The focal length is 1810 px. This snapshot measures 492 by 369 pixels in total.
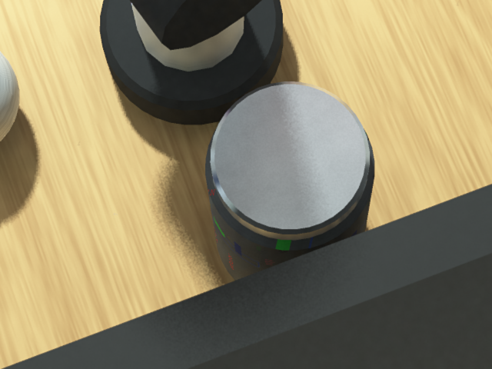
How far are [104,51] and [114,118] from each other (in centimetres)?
4.2

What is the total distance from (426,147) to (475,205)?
0.452 m

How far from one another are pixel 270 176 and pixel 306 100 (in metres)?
0.041

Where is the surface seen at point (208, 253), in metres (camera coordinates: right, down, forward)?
(-0.020, 0.038, 0.988)

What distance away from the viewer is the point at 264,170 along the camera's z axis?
842 millimetres

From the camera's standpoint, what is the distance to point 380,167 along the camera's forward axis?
3.277 ft

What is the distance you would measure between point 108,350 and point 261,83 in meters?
0.462

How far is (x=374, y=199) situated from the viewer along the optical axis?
0.994 m

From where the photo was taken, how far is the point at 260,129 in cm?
84.8

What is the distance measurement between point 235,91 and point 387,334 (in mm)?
377

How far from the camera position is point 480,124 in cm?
100.4

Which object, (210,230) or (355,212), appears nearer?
(355,212)

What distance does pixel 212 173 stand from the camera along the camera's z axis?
844 mm

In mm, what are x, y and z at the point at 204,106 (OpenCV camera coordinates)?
(-23, -42, 977)

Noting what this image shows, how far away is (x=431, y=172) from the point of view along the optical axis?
997mm

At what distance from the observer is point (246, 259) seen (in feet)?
2.952

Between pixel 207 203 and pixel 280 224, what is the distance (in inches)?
6.47

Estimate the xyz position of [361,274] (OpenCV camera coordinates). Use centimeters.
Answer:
(3.5, 2.7, 54.6)

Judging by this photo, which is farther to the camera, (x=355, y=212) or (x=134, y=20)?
(x=134, y=20)

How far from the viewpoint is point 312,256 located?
0.548 m
